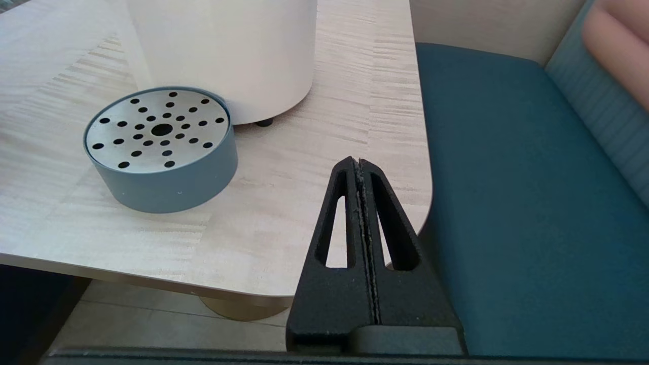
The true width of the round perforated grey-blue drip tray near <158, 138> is 111 mm.
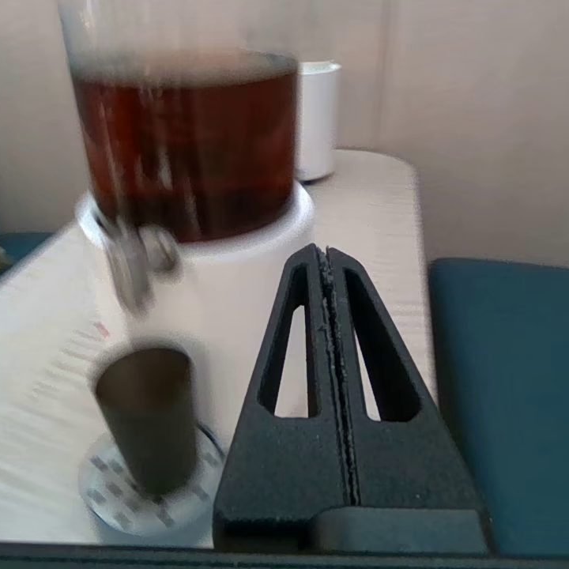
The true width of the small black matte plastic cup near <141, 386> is 62 mm.
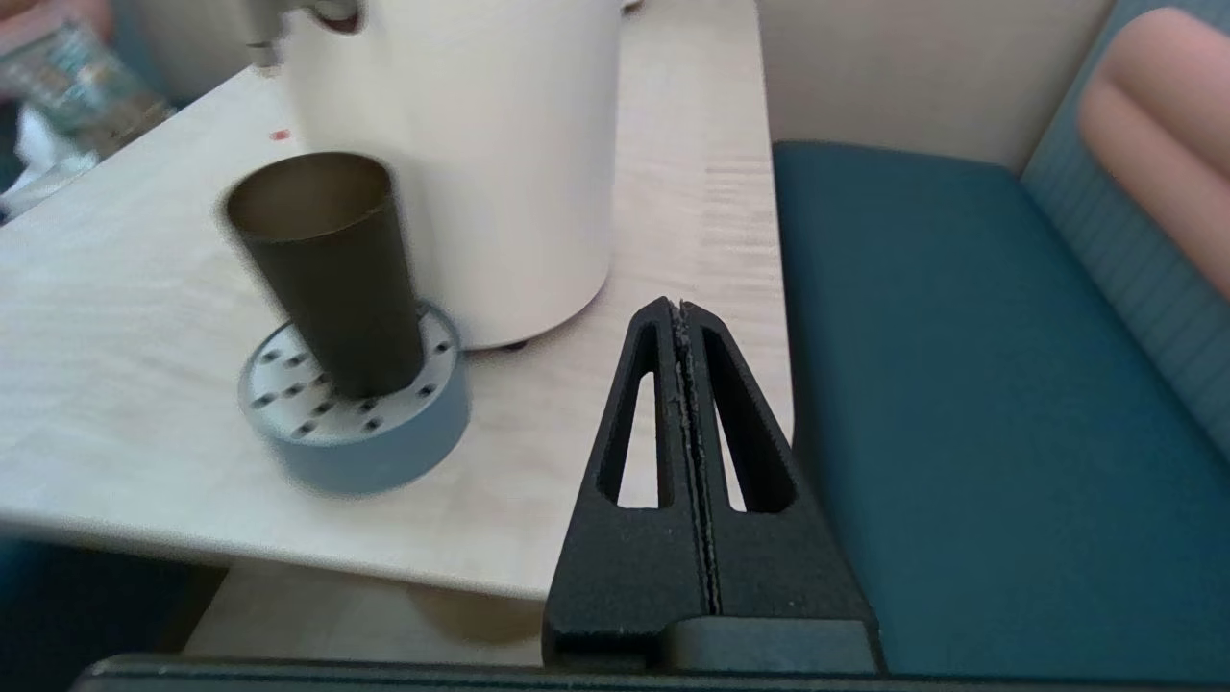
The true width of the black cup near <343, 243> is 61 mm.
